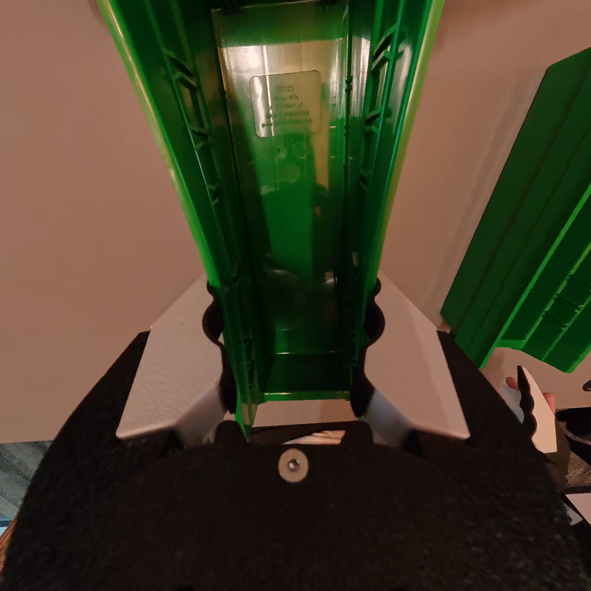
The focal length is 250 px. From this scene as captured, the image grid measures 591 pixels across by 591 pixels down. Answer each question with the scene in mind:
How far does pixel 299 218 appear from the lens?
0.18 metres

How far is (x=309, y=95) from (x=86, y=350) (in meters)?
0.43

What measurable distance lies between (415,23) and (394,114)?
2.3 cm

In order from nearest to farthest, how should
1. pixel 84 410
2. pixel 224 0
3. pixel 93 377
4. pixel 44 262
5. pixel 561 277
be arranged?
pixel 84 410 → pixel 224 0 → pixel 561 277 → pixel 44 262 → pixel 93 377

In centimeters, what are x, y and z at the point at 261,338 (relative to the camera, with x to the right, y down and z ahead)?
(-2.9, 3.7, 21.1)

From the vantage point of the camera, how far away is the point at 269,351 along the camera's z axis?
236 mm

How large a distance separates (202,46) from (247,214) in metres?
0.08

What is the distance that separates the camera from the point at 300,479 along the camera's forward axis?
0.05m

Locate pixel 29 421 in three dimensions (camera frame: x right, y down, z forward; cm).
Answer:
(-47.5, 22.5, 44.4)

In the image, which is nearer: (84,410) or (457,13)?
(84,410)

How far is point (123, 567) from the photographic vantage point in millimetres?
38

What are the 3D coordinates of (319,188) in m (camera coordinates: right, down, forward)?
(0.016, -0.072, 0.166)

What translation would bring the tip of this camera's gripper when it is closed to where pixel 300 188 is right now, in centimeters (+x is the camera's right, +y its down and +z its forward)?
(0.3, -5.7, 1.4)

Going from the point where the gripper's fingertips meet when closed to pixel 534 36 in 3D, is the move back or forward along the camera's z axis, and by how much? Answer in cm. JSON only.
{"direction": "forward", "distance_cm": 5.7}

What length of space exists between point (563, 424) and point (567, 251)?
3.705 ft

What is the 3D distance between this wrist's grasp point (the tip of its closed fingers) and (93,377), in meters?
0.43

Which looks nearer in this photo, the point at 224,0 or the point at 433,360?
the point at 433,360

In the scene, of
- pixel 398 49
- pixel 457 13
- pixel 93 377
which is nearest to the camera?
pixel 398 49

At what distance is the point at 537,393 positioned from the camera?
0.27m

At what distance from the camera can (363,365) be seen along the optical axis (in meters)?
0.08

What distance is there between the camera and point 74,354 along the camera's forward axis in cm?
36.9

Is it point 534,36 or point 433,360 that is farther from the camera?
point 534,36

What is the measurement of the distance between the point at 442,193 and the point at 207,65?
251mm

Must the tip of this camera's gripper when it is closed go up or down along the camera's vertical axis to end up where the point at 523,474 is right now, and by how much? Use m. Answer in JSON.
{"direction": "down", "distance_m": 0.052}

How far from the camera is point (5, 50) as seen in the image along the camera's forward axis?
0.21 meters

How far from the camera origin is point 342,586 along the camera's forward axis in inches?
1.44

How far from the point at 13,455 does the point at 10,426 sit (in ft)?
7.75
